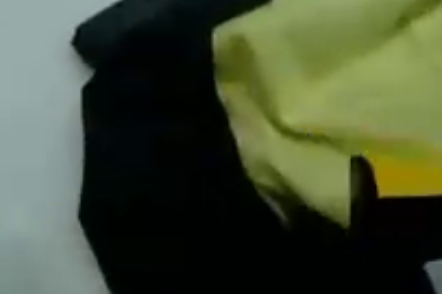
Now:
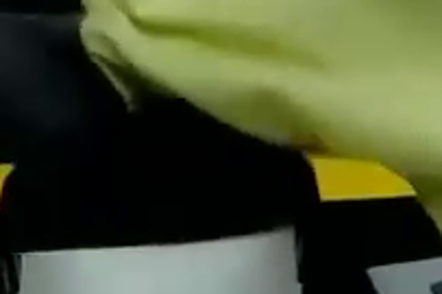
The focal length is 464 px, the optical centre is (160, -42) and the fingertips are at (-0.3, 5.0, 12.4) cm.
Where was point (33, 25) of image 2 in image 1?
[172, 130]
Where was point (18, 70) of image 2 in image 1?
[165, 186]
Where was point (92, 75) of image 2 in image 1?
[250, 198]
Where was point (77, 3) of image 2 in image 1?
[217, 106]
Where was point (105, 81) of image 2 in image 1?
[262, 203]
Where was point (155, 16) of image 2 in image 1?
[298, 122]
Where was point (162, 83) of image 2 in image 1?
[309, 197]
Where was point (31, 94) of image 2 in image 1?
[184, 211]
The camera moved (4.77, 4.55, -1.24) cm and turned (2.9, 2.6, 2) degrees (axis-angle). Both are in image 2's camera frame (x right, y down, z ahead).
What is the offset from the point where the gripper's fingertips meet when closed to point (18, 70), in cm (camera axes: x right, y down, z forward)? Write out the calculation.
In image 1: (165, 186)
Lens distortion: too large to triangulate
Depth ≈ 15.1 cm
Right of the camera ≈ -4.9 cm
Down from the camera ≈ 3.9 cm
Offset = (right, down, depth) − fingertips = (-4.9, 3.9, 15.1) − (-0.3, 5.0, 12.4) = (-4.6, -1.1, 2.7) cm
If I closed now, would that point be between the fingertips? no
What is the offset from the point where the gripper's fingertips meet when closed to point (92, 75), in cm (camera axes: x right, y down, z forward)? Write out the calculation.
In image 1: (250, 198)
Lens distortion: too large to triangulate
Depth ≈ 15.2 cm
Right of the camera = (x − centre x) × depth ÷ focal length = (92 − 160) × 15.2 ÷ 464 = -2.2 cm
Down from the camera = (y − centre y) × depth ÷ focal length = (75 − (-42)) × 15.2 ÷ 464 = 3.8 cm
Offset = (right, down, depth) − fingertips = (-2.2, 3.8, 15.2) − (-0.3, 5.0, 12.4) = (-1.9, -1.2, 2.8) cm
If I closed now, would that point be between the fingertips? no
